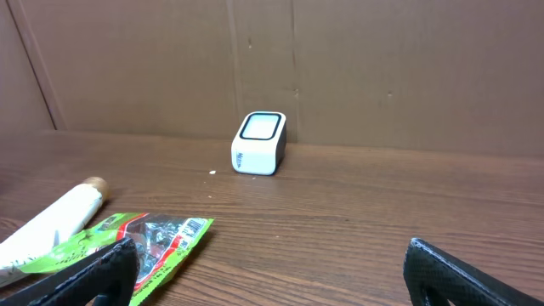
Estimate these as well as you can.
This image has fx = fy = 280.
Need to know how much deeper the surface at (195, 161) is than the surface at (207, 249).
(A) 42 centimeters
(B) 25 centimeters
B
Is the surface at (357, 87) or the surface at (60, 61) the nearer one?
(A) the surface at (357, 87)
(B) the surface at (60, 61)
A
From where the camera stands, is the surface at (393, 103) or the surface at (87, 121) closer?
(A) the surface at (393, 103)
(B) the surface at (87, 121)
A
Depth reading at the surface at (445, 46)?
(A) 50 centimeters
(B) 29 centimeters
A
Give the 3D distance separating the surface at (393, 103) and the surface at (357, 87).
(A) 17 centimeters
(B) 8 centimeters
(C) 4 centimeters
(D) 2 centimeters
B
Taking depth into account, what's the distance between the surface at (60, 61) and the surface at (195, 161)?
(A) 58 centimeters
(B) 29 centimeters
A
